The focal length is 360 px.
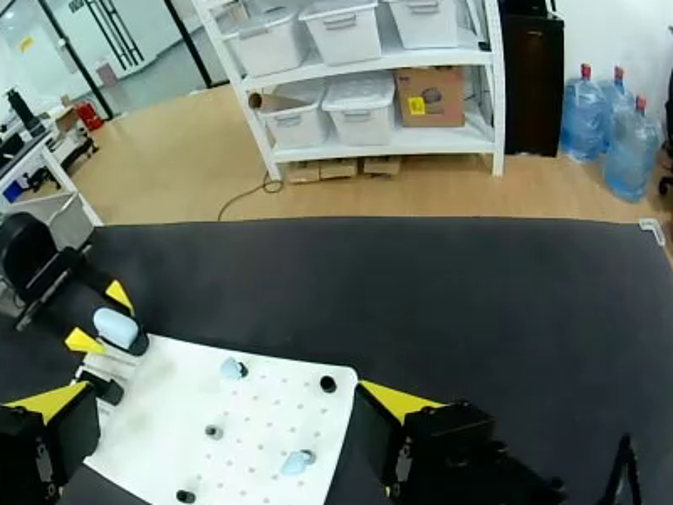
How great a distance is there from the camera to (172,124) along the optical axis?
284.3 centimetres

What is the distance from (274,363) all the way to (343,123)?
1409mm

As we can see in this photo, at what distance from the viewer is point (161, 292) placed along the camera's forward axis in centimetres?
38.2

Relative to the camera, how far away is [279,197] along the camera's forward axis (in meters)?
1.744

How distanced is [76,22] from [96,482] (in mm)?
4538

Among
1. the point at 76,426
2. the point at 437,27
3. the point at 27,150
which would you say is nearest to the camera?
the point at 76,426

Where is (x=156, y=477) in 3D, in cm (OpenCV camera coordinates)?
(-13.5, 18.9, 22.2)

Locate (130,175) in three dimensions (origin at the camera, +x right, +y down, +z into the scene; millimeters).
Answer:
(-1548, -620, 2349)

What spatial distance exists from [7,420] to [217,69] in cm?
387.1

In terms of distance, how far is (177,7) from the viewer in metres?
2.653

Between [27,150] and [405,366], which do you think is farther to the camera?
[27,150]

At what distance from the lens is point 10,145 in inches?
51.23

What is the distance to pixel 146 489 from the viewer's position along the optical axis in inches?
8.42

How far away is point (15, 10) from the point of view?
2.231 meters

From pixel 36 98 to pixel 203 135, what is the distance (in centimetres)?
321.8

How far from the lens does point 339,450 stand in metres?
0.233

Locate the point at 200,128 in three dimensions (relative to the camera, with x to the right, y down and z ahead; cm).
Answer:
(-105.0, -102.4, 260.1)

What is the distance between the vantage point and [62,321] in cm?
28.4

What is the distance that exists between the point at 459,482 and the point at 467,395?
0.719 ft

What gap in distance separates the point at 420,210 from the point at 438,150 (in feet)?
1.014

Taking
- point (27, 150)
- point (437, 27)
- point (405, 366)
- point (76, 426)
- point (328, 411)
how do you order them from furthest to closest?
point (27, 150), point (437, 27), point (405, 366), point (328, 411), point (76, 426)

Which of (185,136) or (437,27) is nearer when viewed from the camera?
(437,27)

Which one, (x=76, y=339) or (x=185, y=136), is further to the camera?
(x=185, y=136)
